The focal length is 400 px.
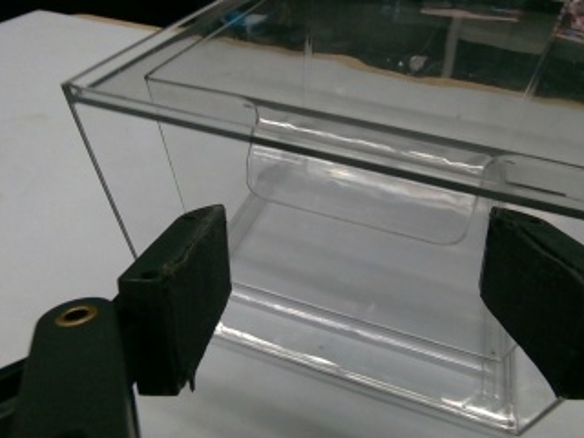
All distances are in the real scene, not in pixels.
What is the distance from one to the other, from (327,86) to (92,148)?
0.673 feet

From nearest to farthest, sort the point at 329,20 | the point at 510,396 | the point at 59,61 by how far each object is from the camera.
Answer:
the point at 510,396 → the point at 329,20 → the point at 59,61

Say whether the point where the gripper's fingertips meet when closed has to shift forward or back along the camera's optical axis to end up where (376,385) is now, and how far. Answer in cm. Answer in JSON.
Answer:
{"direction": "forward", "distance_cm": 5.2}

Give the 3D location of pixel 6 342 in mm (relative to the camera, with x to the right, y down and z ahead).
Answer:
(-123, 53, 181)

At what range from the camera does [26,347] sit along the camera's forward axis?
179mm

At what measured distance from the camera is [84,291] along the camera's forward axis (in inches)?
7.85

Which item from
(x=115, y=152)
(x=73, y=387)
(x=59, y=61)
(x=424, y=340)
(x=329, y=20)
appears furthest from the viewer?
(x=59, y=61)

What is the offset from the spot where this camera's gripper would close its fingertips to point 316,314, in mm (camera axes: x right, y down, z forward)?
(-6, 39, 76)

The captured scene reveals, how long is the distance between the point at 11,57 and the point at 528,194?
46.1 cm

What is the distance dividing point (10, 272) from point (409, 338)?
19.8 centimetres

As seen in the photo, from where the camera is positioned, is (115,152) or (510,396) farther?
(510,396)

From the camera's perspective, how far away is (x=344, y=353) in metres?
0.174

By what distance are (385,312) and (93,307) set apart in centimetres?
13.9

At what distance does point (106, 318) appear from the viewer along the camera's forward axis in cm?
6.7

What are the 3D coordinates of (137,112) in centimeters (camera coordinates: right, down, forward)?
(-3.8, -2.7, 10.2)

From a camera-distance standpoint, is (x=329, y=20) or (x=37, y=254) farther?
(x=329, y=20)

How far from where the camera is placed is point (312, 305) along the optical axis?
0.190 m

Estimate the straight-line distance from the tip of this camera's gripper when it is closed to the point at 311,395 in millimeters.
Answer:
83

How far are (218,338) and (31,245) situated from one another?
11.9cm

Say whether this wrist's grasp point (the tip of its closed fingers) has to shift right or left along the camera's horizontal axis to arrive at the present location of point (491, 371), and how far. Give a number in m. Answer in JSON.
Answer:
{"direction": "right", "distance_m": 0.070}

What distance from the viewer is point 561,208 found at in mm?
78

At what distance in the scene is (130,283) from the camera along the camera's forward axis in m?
0.070

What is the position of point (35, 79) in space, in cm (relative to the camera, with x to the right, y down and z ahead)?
(-22.0, -12.1, 35.8)

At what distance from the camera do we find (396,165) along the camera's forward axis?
87 millimetres

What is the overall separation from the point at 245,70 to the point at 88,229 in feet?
0.409

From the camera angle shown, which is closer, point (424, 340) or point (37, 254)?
point (424, 340)

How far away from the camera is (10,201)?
246mm
